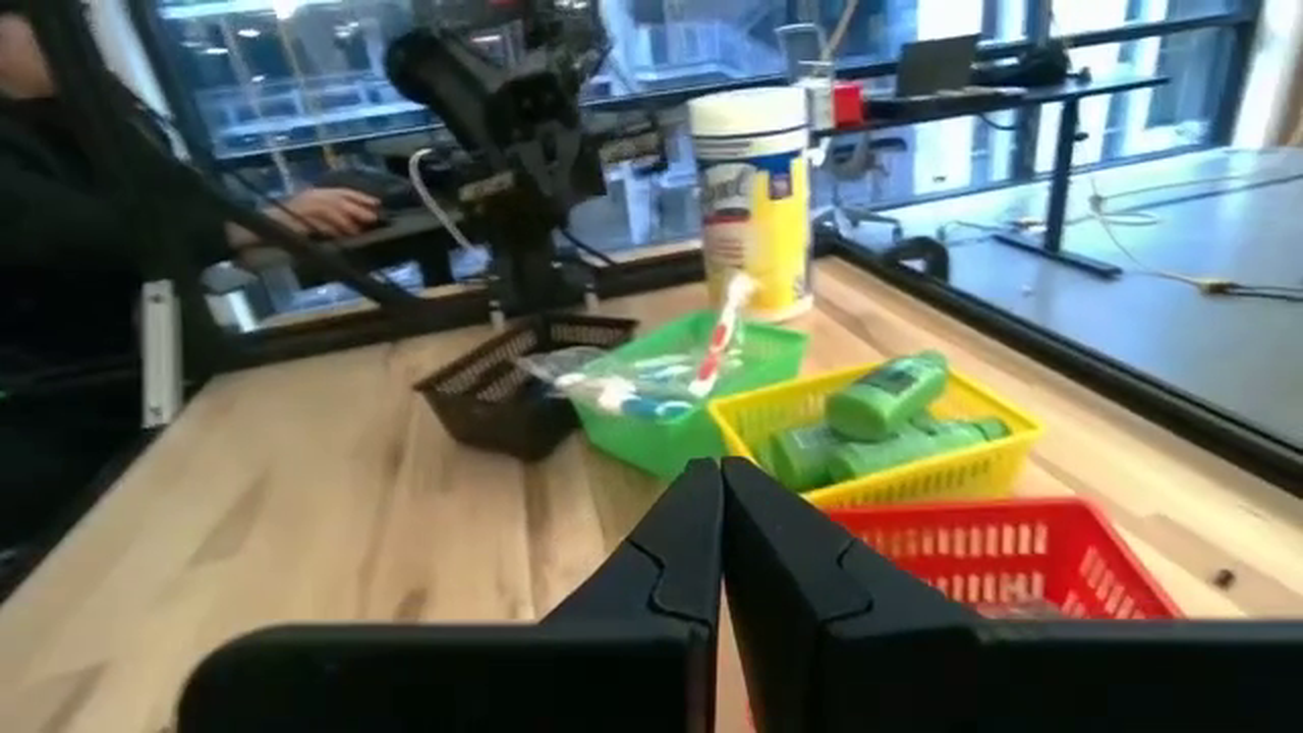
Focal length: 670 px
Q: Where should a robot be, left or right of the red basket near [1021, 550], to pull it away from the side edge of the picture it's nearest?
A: left
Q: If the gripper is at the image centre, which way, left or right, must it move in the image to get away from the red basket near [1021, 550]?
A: left
